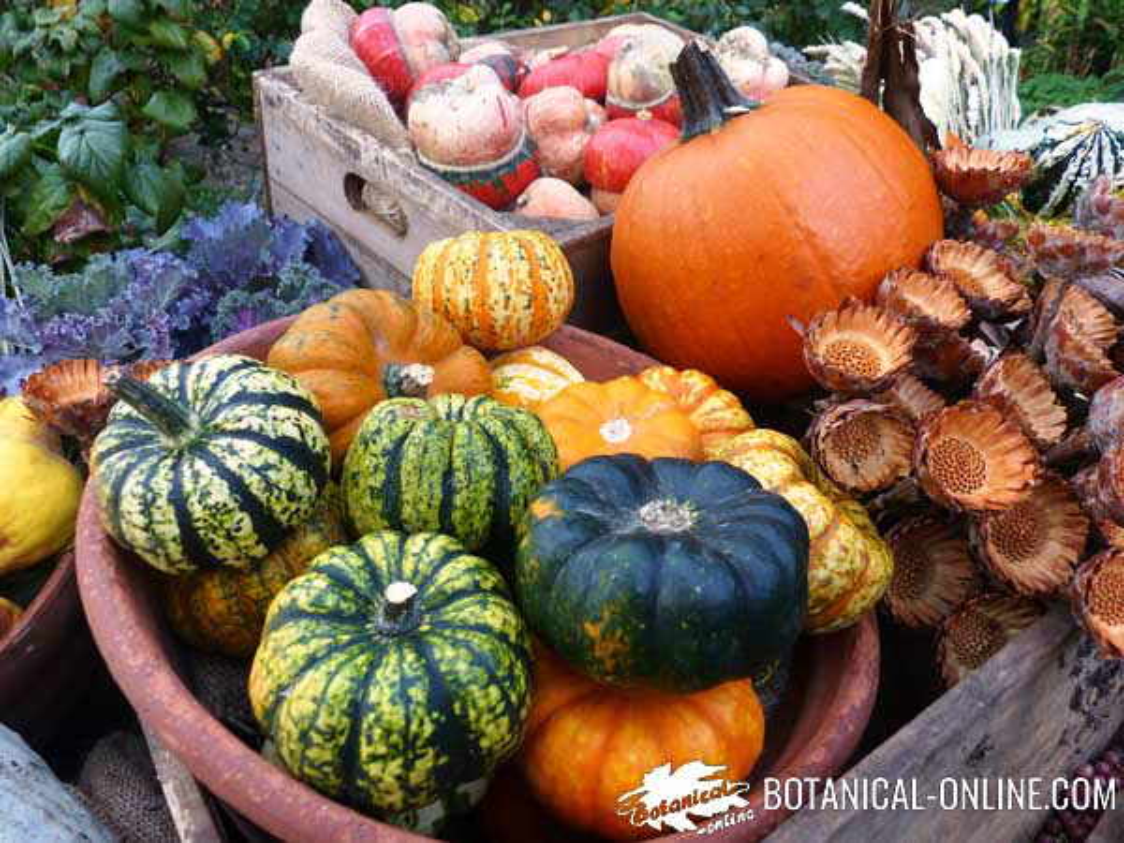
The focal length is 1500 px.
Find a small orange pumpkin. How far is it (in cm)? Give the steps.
Location: (373, 358)
Edge pixels: (268, 358), (486, 360)
Apparent span = √((486 − 268)² + (360 − 358)²) = 218 px
True span ≈ 13.5 cm
Depth = focal length × true span / apparent span = 1500 × 13.5 / 218 = 92.9 cm
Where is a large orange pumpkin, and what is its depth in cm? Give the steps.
Location: (765, 225)
Edge pixels: (641, 338), (885, 117)
Apparent span = √((885 − 641)² + (338 − 117)²) = 329 px
True span ≈ 23.0 cm
Depth = focal length × true span / apparent span = 1500 × 23.0 / 329 = 104.9 cm
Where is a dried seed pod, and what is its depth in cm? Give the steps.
Location: (975, 458)
Edge pixels: (918, 441), (1036, 478)
Apparent span = √((1036 − 918)² + (478 − 441)²) = 124 px
True span ≈ 7.1 cm
Depth = focal length × true span / apparent span = 1500 × 7.1 / 124 = 85.9 cm
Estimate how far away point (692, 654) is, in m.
0.753
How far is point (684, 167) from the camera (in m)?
1.058
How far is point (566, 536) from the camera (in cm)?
77.1
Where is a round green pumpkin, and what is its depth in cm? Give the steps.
Location: (662, 574)
Edge pixels: (519, 555), (804, 592)
Apparent span = √((804 − 519)² + (592 − 555)²) = 287 px
True span ≈ 14.6 cm
Depth = focal length × true span / apparent span = 1500 × 14.6 / 287 = 76.3 cm
